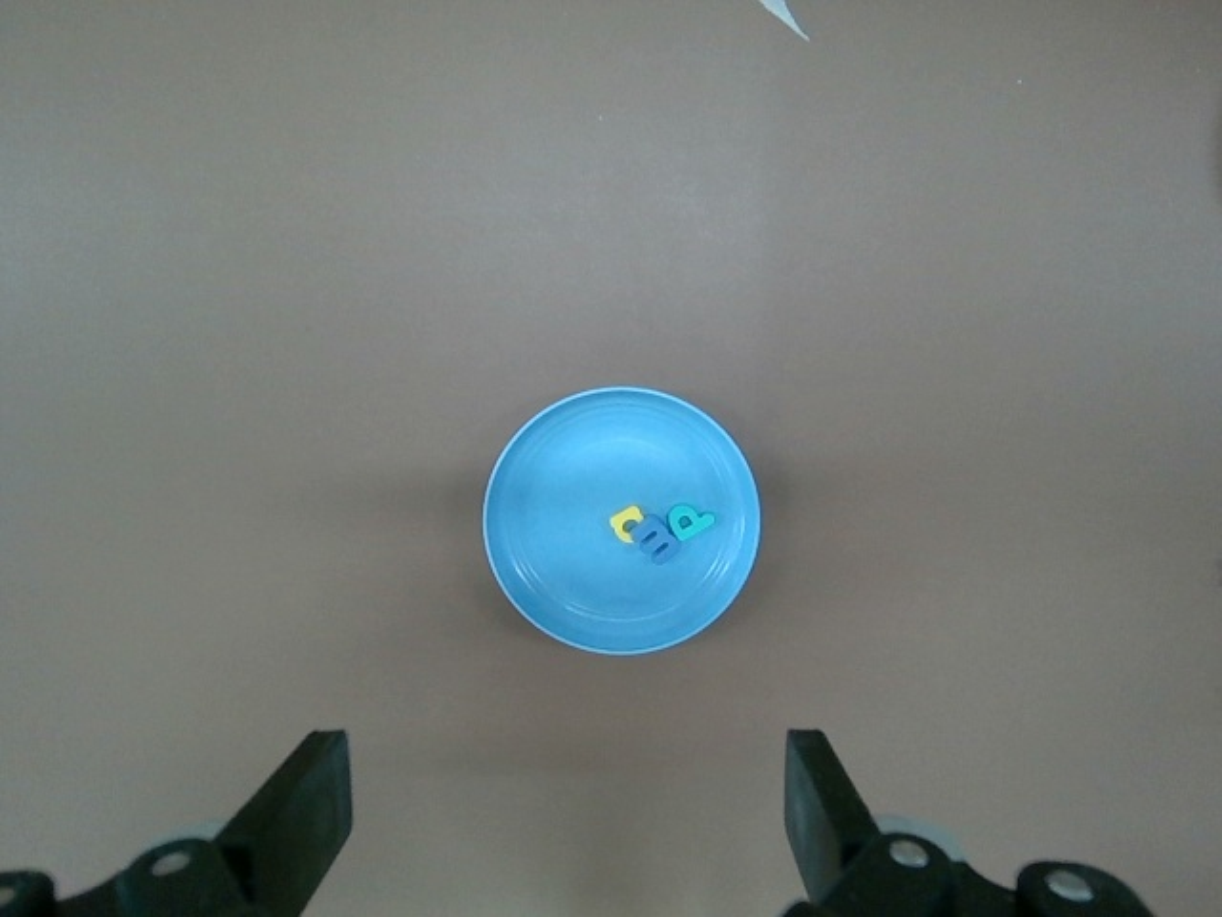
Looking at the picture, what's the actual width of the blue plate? about 197 millimetres
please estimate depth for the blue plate about 538 millimetres
